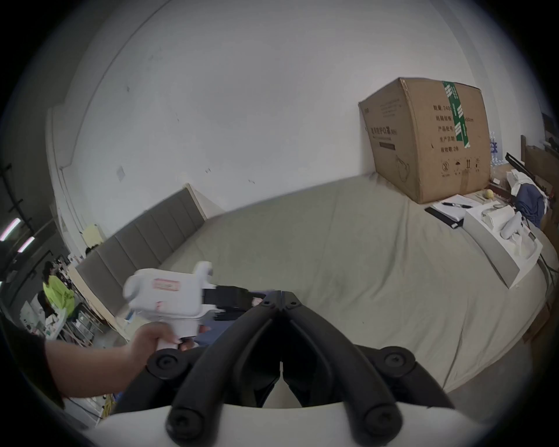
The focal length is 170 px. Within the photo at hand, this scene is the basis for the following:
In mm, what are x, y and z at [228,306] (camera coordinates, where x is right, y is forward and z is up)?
(-71, 206, -115)

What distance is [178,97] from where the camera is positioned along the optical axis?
96.3 cm

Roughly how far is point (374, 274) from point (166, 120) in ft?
5.866

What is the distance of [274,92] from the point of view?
0.900 m

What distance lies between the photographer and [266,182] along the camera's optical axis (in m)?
1.244

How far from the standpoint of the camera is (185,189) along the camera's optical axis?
4.303ft

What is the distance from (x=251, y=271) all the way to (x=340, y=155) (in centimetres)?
96.8

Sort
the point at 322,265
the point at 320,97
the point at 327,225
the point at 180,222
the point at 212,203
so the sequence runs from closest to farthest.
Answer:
the point at 322,265 < the point at 327,225 < the point at 320,97 < the point at 180,222 < the point at 212,203

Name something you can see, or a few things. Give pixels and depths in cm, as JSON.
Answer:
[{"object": "grey padded headboard", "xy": [146, 241], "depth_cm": 85.5}]

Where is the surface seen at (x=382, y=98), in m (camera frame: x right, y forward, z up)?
(0.471, 0.513, 0.569)

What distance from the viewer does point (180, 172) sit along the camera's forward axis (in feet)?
4.313

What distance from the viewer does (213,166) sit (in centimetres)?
124.6

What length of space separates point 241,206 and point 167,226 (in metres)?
0.629

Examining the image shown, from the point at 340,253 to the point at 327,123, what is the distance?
916mm

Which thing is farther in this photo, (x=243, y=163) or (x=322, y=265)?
(x=243, y=163)

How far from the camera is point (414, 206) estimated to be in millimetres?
518

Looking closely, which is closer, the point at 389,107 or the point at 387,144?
the point at 389,107

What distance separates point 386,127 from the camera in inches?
24.09
